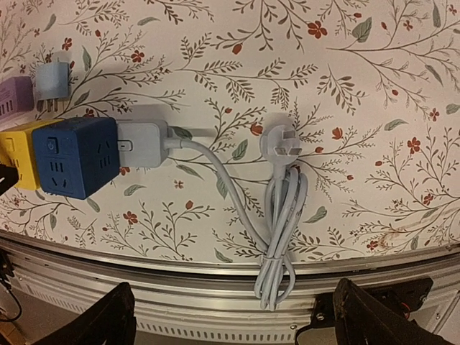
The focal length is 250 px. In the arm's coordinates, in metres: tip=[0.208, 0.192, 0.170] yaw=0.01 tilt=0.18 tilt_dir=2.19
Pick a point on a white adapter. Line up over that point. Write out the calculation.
White adapter: at (141, 136)
Going straight down, the gripper lands at: (248, 178)
Offset right in the picture: about -0.098 m
Offset up in the picture: about 0.049 m
Picture right, in the arm's axes = (cos(yaw), sin(yaw)) = (cos(0.01), sin(0.01)) = (1.000, 0.010)
Picture up, in the arm's axes = (-sin(yaw), cos(yaw)) = (-0.010, 1.000)
Move = offset right * picture right + offset up * picture up = -0.098 * (1.000, 0.010) + 0.049 * (-0.010, 1.000) = (-0.098, 0.048) m
Target = tip + move = (0.208, 0.192) + (-0.098, 0.048) = (0.110, 0.240) m
Distance to move = sqrt((-0.098)^2 + 0.048^2) = 0.109 m
Already lined up (within 0.02 m)? 0.109 >= 0.02, so no
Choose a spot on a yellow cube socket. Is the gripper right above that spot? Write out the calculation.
Yellow cube socket: at (19, 147)
Going straight down, the gripper lands at: (248, 178)
Offset right in the picture: about -0.205 m
Offset up in the picture: about 0.055 m
Picture right, in the arm's axes = (cos(yaw), sin(yaw)) = (cos(0.01), sin(0.01)) = (1.000, 0.010)
Picture up, in the arm's axes = (-sin(yaw), cos(yaw)) = (-0.010, 1.000)
Move = offset right * picture right + offset up * picture up = -0.205 * (1.000, 0.010) + 0.055 * (-0.010, 1.000) = (-0.206, 0.053) m
Target = tip + move = (0.208, 0.192) + (-0.206, 0.053) = (0.002, 0.245) m
Distance to move = sqrt((-0.206)^2 + 0.053^2) = 0.213 m
Lined up (within 0.02 m)? 0.213 >= 0.02, so no
